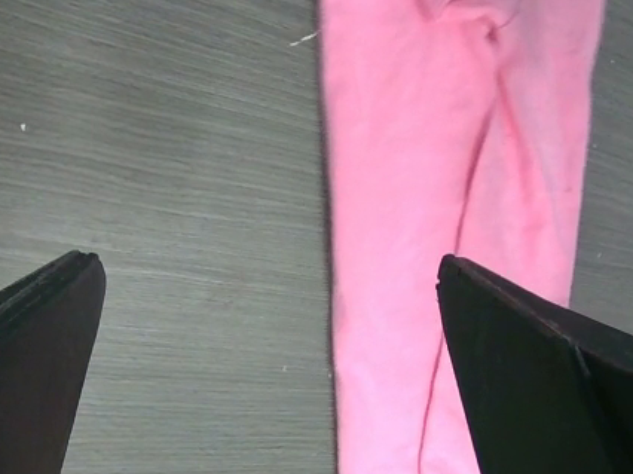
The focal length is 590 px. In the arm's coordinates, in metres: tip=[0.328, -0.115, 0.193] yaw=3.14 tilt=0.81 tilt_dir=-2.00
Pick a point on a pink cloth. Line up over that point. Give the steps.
Pink cloth: pixel (464, 0)
Where the gripper would land: (137, 181)
Error right in the image: about 0.198 m
Error up in the image: about 0.102 m
Image right, in the arm's axes = (cos(yaw), sin(yaw)) = (cos(3.14), sin(3.14)) = (-1.000, 0.002)
Image up, in the arm's axes = (-sin(yaw), cos(yaw)) = (-0.002, -1.000)
Move = error right * image right + error up * image up = 0.198 * (-1.000, 0.002) + 0.102 * (-0.002, -1.000) = (-0.198, -0.102) m
Target = tip + move = (0.328, -0.115) + (-0.198, -0.102) = (0.130, -0.217) m
Distance to move = sqrt((-0.198)^2 + (-0.102)^2) = 0.223 m
Lined up before the move (within 0.02 m)? 0.223 >= 0.02, so no
